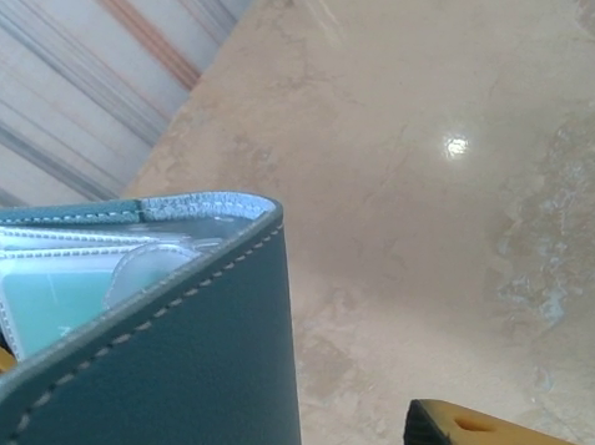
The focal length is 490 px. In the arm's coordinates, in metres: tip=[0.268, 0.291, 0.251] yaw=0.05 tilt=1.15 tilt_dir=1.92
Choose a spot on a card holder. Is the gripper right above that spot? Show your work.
Card holder: pixel (145, 430)
Where the gripper would land: (280, 423)
Gap right in the picture ≈ 0.006 m, ignoring height (the point only appears left of the landing spot because of the viewpoint)
Gap up in the picture ≈ -0.009 m
Picture right, in the arm's axes = (cos(yaw), sin(yaw)) = (cos(0.05), sin(0.05)) = (0.999, 0.050)
Picture up, in the arm's axes = (-sin(yaw), cos(yaw)) = (-0.050, 0.999)
Move = gap right * picture right + gap up * picture up = 0.006 * (0.999, 0.050) + (-0.009) * (-0.050, 0.999) = (0.006, -0.009) m
Goal = tip + move = (0.268, 0.291) + (0.006, -0.009) = (0.274, 0.282) m
Length of the move = sqrt(0.006^2 + (-0.009)^2) = 0.011 m
Lined up (within 0.02 m)? 0.011 < 0.02, so yes
